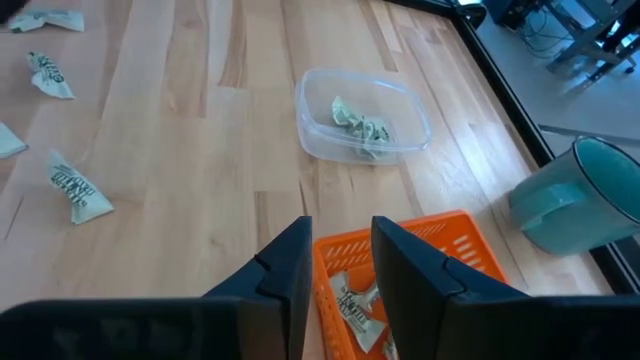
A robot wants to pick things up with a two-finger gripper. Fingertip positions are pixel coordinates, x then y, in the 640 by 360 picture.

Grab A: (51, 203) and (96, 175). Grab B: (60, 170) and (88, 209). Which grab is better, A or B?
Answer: A

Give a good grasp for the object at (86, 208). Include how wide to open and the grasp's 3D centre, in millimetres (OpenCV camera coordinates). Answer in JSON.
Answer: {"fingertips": [[46, 207], [99, 173]], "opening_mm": 40, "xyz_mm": [-181, 8, 239]}

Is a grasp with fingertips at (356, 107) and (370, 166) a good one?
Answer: Yes

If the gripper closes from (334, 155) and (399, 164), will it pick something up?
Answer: No

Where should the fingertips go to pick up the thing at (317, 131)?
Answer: [[343, 166], [362, 114]]

